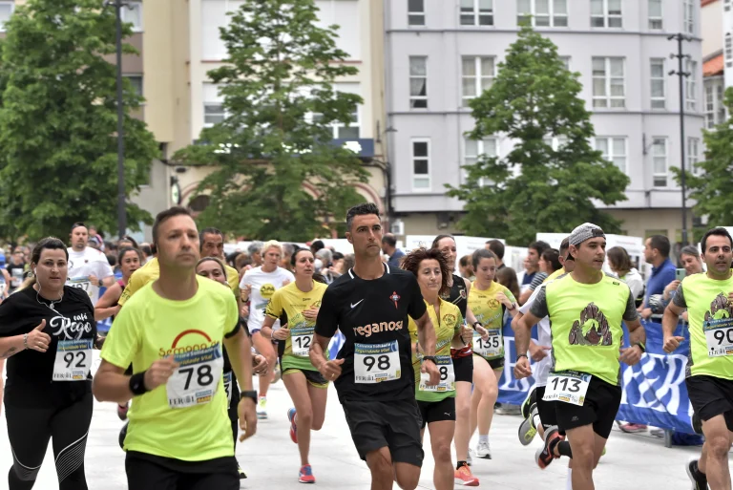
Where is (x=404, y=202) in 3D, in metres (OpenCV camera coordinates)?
(1.45, -1.62, 52.12)

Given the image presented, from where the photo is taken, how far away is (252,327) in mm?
15750

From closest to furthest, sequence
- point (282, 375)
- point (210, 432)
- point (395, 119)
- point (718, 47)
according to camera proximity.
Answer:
1. point (210, 432)
2. point (282, 375)
3. point (395, 119)
4. point (718, 47)

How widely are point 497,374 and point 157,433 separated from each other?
7344mm

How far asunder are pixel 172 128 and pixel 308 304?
40825 millimetres

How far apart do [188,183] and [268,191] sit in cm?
1081

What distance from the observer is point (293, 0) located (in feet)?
131

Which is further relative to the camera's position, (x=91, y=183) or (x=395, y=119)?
(x=395, y=119)

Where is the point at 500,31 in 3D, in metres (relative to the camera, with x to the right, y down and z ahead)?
(5.34, -8.51, 53.81)

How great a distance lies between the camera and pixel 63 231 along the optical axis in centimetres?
4266

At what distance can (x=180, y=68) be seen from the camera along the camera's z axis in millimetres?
52094

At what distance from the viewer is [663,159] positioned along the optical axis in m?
55.7

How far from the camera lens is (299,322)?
472 inches

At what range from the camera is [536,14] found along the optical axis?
54.3m

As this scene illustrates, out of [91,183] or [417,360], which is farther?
[91,183]

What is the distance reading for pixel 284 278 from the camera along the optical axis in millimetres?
15281

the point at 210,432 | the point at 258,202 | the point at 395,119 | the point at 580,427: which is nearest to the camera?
the point at 210,432

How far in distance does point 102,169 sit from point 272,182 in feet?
18.6

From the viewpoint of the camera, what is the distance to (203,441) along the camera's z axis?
5875mm

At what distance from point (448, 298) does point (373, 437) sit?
3180 millimetres

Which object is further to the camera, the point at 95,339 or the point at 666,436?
the point at 666,436

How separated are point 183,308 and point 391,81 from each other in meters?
47.0

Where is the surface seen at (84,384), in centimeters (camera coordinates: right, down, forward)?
(-172, 85, 827)
